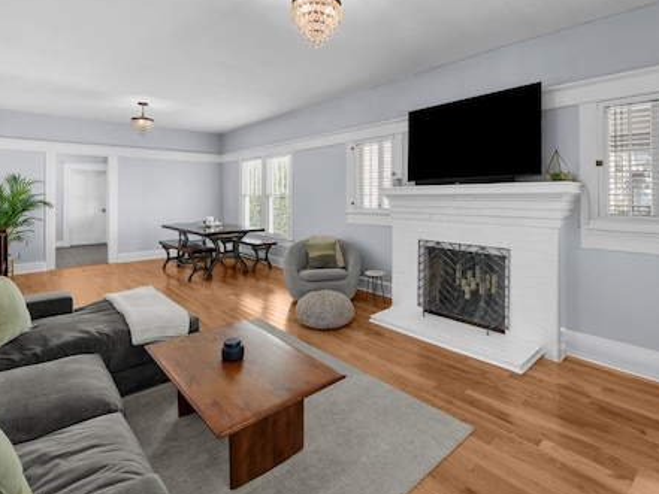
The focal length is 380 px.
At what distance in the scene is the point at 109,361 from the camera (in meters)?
2.44

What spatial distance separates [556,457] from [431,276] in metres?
2.15

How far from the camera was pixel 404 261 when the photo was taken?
4.13 metres

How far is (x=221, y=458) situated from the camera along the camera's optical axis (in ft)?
6.58

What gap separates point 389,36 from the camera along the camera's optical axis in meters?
3.31

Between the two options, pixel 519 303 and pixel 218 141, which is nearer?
pixel 519 303

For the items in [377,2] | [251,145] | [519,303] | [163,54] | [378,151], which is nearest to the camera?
[377,2]

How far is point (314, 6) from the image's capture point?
2180mm

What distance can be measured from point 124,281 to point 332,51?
15.1 feet

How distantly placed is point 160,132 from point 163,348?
6.68m

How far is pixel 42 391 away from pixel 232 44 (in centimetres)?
316

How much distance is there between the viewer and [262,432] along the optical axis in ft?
6.19

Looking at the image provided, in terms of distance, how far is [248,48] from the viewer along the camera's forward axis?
3667 mm

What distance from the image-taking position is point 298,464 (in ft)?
6.41

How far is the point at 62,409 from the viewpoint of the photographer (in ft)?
5.45

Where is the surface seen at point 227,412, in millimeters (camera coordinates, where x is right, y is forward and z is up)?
(-422, 1672, -690)

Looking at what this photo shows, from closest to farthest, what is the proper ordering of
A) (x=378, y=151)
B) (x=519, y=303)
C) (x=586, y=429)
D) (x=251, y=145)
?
(x=586, y=429)
(x=519, y=303)
(x=378, y=151)
(x=251, y=145)

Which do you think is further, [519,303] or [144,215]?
[144,215]

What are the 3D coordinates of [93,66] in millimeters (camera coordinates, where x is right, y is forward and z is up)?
(-2608, 4223, 2021)

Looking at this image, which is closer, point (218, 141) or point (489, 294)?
point (489, 294)

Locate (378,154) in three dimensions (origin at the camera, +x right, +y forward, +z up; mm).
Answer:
(652, 4865, 1221)

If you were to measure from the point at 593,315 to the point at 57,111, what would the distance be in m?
7.95

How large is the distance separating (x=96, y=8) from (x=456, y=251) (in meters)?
3.71
